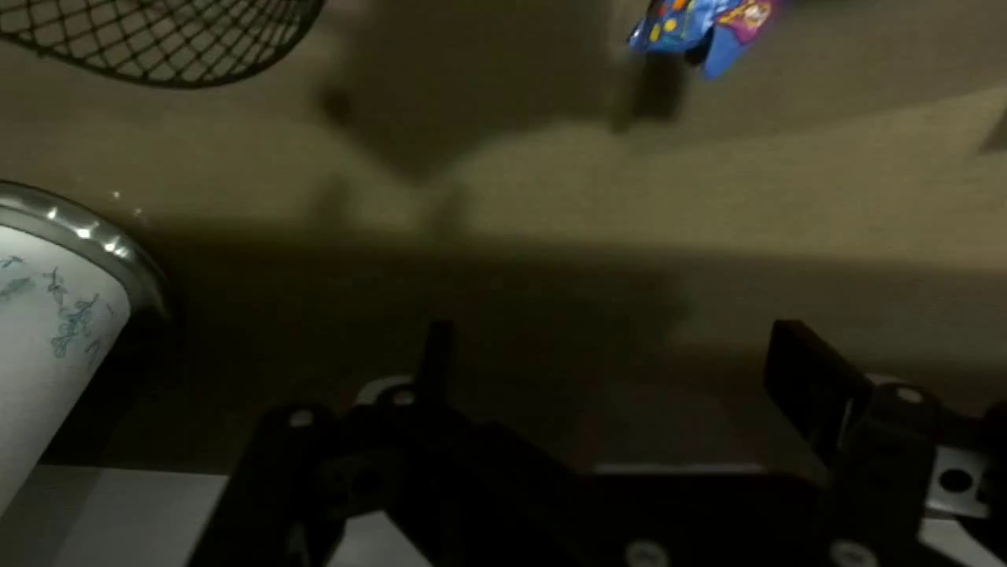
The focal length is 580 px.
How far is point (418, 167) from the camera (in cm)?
36.9
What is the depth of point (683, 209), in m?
0.38
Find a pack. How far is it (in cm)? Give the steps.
Pixel: (705, 31)
Opposite edges: (628, 39), (754, 39)
Size in pixels = 754 − 628 = 126 px
Physical size ≈ 6.1 cm
Distance from the camera = focal length × physical size ÷ size in pixels = 580 × 6.1 ÷ 126 = 28.1 cm
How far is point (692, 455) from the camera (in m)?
0.53
